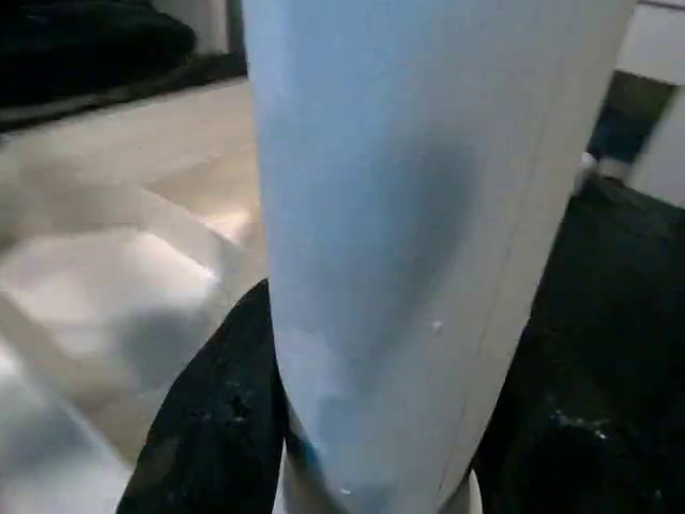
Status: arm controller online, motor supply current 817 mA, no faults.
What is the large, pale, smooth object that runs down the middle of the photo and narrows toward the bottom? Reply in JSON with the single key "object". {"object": "pale tube-like cylinder"}
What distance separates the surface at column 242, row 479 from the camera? Maybe 6.2 cm.
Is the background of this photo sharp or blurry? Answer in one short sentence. The background is blurry.
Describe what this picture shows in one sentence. A pale, tube-like object fills the middle of a close-up view, with black shapes on both sides near the bottom and a shiny, light-coloured surface on the left.
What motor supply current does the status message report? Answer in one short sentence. The reported motor supply current is 817 mA.
